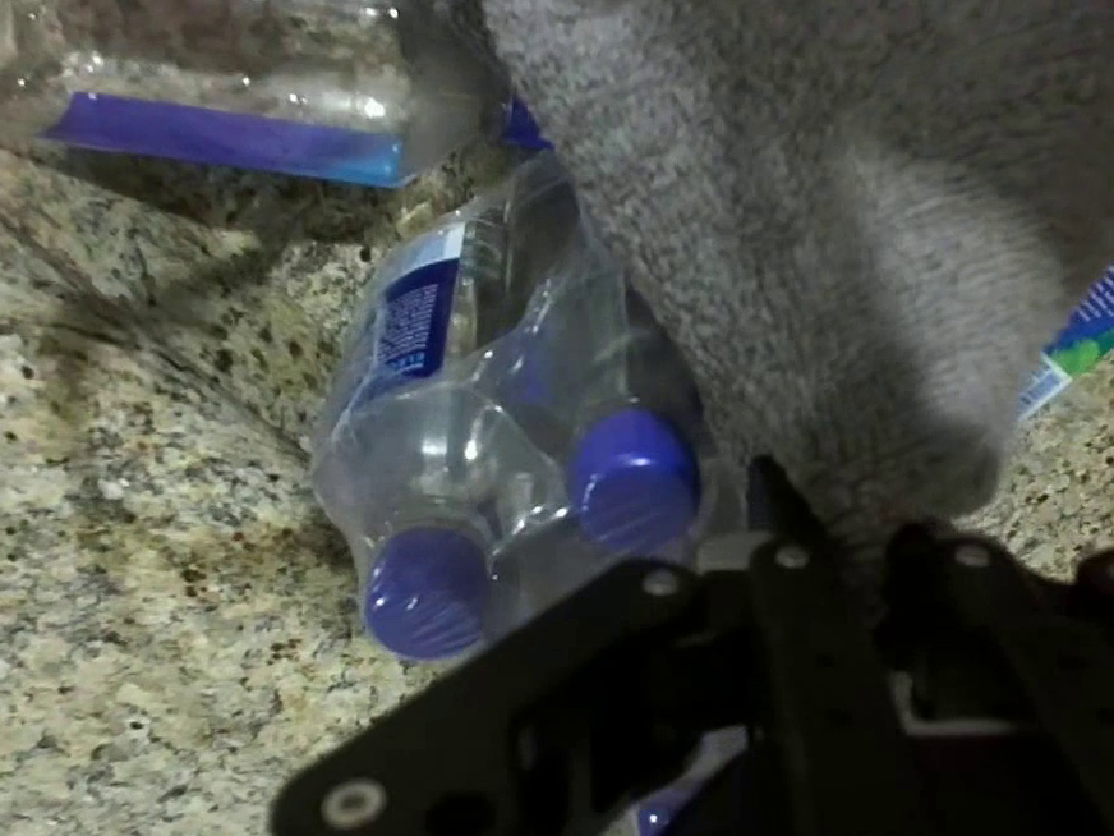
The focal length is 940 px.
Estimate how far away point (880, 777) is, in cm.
7.8
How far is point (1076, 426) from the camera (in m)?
0.447
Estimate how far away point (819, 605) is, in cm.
10.9
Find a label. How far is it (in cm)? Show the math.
Pixel: (107, 123)
Edges: (61, 117), (401, 161)
Span in the image = √((401 − 61)² + (161 − 117)²) = 343 px
Physical span ≈ 10.8 cm
Depth = focal length × physical span / span in the image = 940 × 10.8 / 343 = 29.6 cm
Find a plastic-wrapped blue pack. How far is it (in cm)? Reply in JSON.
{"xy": [516, 468], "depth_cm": 24.3}
